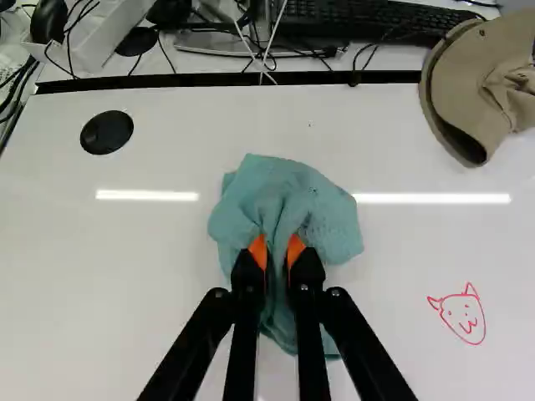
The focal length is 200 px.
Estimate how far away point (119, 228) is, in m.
0.284
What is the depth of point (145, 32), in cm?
39.8
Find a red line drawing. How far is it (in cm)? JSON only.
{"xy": [460, 309], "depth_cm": 25.0}
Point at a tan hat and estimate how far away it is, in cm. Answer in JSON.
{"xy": [478, 73], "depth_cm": 34.3}
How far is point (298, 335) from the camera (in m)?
0.099
